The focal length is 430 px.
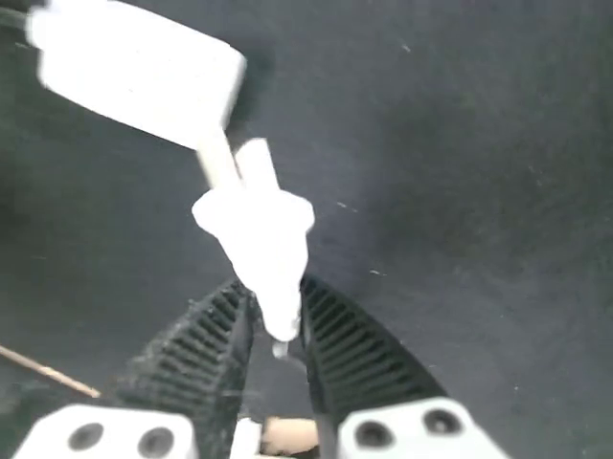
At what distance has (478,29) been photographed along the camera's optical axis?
0.406ft

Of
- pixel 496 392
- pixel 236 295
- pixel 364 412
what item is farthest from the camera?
pixel 496 392

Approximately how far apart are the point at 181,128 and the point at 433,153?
80mm

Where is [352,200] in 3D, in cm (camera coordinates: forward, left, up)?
(15.3, -1.8, 0.8)

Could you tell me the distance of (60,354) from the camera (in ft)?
0.663

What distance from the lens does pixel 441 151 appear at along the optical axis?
0.142 m

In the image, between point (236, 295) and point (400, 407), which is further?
point (236, 295)

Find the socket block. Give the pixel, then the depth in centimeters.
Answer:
(135, 67), 11.7 centimeters

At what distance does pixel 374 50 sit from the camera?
0.419ft

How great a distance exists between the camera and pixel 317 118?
139 millimetres

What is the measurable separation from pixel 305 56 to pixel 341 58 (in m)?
0.011

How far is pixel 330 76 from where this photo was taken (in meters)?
0.132

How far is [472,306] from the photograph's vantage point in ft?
0.569

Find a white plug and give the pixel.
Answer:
(254,229)

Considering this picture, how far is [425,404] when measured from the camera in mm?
79

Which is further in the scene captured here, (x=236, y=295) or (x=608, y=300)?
(x=608, y=300)

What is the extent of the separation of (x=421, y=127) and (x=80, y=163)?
0.116 m

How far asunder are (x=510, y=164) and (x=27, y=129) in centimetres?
16.1

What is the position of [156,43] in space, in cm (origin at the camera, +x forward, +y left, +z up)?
(11.6, 3.8, 4.8)
